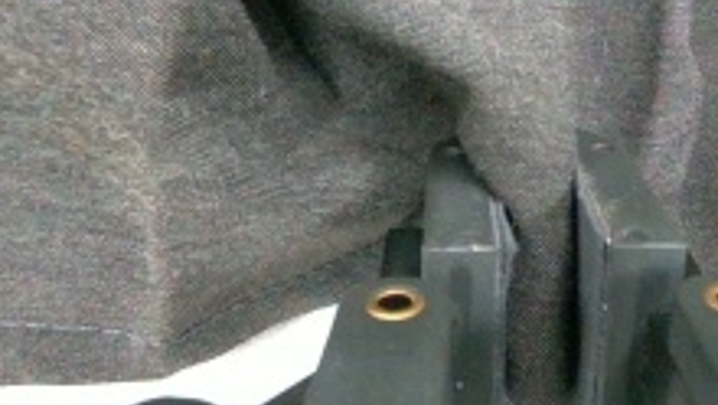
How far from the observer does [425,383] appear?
63mm

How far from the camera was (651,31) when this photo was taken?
0.126 meters

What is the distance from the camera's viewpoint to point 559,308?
0.089 metres

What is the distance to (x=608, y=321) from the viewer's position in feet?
0.254

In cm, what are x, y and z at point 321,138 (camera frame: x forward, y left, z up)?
(10.2, 0.5, 0.9)

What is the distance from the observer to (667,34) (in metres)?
0.124

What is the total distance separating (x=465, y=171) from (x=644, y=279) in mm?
29

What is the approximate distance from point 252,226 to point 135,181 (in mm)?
16

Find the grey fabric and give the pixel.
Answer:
(540, 76)

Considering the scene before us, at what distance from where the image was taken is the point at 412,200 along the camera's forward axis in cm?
10.7

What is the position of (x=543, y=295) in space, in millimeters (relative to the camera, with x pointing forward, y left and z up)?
(89, -24, -12)

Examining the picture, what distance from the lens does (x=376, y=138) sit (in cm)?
10.3

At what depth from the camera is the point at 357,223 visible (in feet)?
0.345
